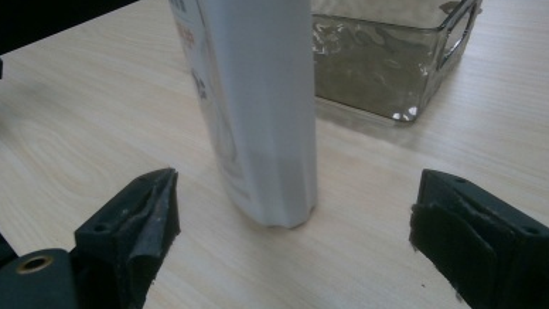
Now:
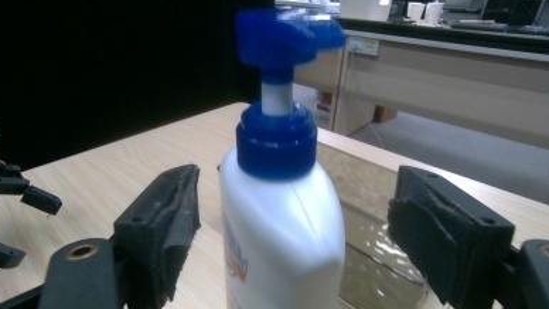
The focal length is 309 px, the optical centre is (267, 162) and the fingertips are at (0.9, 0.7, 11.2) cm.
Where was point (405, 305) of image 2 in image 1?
[415, 78]
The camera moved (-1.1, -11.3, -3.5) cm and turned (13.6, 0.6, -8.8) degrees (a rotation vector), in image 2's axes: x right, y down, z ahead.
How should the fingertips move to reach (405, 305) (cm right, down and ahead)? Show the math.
Match in image 1: (415, 78)
Lens distortion: small
With the camera's turn undone = (415, 78) rotated by (-13.6, -0.6, 8.8) degrees = (412, 176)
Shift in y = 176 - 305 = -129 px
Pixels from centre = 176 - 162 = 14 px
Depth = (focal length · move down - pixels from centre · move ahead) / shift = (309 · (-11.3) - 14 · (-3.5)) / (-129) = (-3491.7 - (-49)) / (-129) = -3442.7 / (-129) = 26.7 cm
Right of the camera ≈ 12.1 cm
Down from the camera ≈ 12.4 cm
Offset = (right, down, depth) - fingertips = (12.1, 12.4, 26.7) - (0.9, 0.7, 11.2) = (11.2, 11.7, 15.5) cm
Would closing now pinch that exact spot? no
